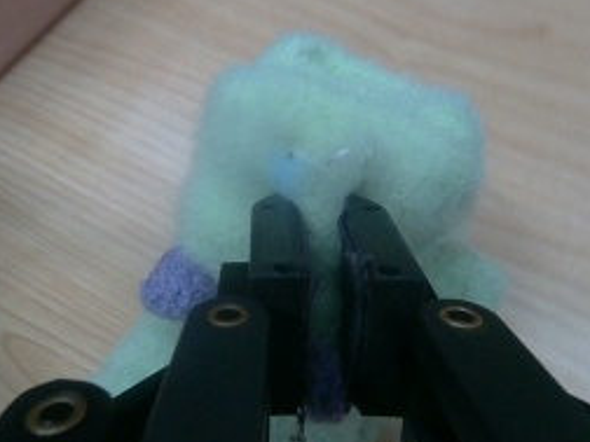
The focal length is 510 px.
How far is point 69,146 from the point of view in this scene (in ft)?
0.684

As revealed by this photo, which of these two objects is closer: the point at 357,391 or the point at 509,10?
the point at 357,391

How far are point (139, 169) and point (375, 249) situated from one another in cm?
15.0

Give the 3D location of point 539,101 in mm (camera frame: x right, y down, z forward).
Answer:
(99, -48, 211)

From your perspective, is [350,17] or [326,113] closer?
[326,113]

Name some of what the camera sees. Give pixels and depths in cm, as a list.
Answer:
- fuzzy green glove [331, 134]: 9.1 cm

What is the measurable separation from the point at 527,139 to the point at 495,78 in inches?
1.27

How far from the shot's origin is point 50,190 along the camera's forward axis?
0.199 metres

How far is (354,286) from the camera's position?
0.242 feet

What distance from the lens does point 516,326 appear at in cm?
16.9

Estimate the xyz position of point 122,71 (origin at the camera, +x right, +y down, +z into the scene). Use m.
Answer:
(-0.079, -0.068, 0.227)

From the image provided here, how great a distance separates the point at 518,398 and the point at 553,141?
17.5 centimetres

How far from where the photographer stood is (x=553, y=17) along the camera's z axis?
0.233 meters

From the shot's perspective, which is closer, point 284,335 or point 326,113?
point 284,335

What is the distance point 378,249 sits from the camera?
0.243 ft

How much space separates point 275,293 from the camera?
0.069 m

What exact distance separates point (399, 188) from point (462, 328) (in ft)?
0.112

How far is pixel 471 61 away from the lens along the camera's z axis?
8.75 inches
